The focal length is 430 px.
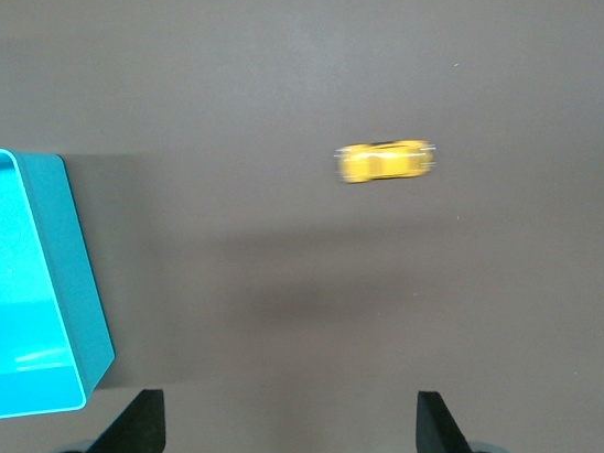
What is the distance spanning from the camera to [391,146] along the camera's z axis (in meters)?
0.546

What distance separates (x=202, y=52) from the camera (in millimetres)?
532

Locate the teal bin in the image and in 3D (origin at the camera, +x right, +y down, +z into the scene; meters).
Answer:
(74,288), at (-0.286, 0.078, 0.545)

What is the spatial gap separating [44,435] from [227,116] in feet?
1.869

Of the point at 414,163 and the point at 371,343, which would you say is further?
the point at 371,343

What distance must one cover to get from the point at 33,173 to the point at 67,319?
0.174 meters

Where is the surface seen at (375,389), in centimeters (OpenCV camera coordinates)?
(11.0, 24.5, 63.1)

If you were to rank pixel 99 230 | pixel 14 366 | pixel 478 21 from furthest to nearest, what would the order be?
pixel 14 366 → pixel 99 230 → pixel 478 21

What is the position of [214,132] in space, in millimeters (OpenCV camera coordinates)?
(-112, -119, 554)

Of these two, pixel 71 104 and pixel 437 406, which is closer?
pixel 437 406

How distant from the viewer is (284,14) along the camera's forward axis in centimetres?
51.9

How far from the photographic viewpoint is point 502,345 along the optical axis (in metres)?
0.607

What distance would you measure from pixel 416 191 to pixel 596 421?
0.470 m

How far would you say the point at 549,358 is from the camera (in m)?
0.610

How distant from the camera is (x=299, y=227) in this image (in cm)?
57.8

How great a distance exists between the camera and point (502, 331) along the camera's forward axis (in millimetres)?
602

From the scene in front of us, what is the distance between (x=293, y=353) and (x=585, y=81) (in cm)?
53.0

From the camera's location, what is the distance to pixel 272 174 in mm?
563
